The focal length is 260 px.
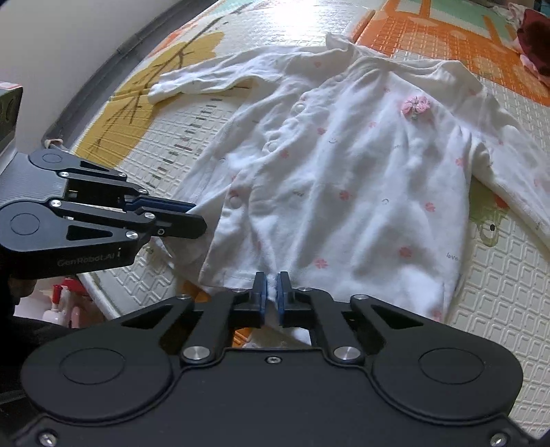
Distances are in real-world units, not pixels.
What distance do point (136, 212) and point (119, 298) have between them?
0.121 m

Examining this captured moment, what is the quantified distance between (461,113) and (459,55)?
0.511 ft

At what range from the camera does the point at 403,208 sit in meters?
0.162

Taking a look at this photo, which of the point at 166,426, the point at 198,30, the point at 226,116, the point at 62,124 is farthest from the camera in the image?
the point at 62,124

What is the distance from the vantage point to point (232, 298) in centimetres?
9.0

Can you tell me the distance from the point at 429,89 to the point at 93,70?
1536 millimetres

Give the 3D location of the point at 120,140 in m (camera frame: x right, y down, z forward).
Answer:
(-0.238, -0.121, 0.335)

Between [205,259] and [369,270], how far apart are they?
4.59 inches

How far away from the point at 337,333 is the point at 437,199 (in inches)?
5.52

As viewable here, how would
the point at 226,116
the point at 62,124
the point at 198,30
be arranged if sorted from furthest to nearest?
the point at 62,124 > the point at 198,30 > the point at 226,116

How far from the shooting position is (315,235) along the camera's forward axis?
0.578 ft

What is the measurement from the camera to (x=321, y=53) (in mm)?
229

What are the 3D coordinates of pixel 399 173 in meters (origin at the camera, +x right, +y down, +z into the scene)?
(0.092, -0.033, 0.171)

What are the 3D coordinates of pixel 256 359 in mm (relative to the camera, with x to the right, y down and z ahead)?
(-4, 34, 55)

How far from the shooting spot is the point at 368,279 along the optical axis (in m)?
0.157

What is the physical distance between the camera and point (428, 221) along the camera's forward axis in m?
0.153

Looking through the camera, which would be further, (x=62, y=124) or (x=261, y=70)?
(x=62, y=124)

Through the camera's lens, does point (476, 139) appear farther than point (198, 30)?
No

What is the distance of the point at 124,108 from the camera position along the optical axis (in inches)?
15.75

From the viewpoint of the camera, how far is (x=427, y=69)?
0.197 m

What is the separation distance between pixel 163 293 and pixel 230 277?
0.222 ft

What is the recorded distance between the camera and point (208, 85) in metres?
0.296

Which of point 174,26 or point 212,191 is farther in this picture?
point 174,26
